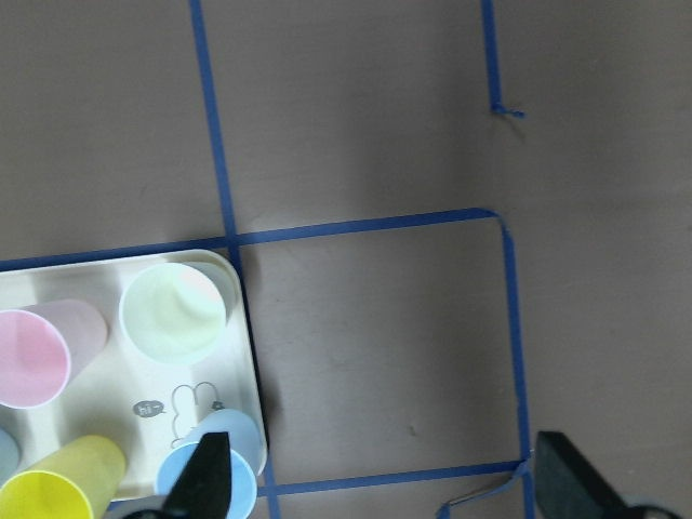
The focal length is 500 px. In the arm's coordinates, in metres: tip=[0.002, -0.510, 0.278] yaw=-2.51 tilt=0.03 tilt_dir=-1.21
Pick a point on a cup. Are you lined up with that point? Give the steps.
Cup: pixel (32, 362)
Where the gripper would land: (363, 297)
Gap right in the picture ≈ -0.277 m
Gap up in the picture ≈ -0.043 m
Picture right, in the arm's axes = (cos(yaw), sin(yaw)) = (cos(-2.51), sin(-2.51)) = (-0.807, -0.590)
Picture up, in the arm's axes = (-sin(yaw), cos(yaw)) = (0.590, -0.807)
Move = gap right · picture right + gap up · picture up = -0.277 · (-0.807, -0.590) + (-0.043) · (0.590, -0.807) = (0.198, 0.198) m
New position = tip + move = (0.002, -0.510) + (0.198, 0.198) = (0.200, -0.312) m
Distance to move = √(0.198² + 0.198²) = 0.280 m
Lined up (within 0.02 m)? 0.280 ≥ 0.02, so no
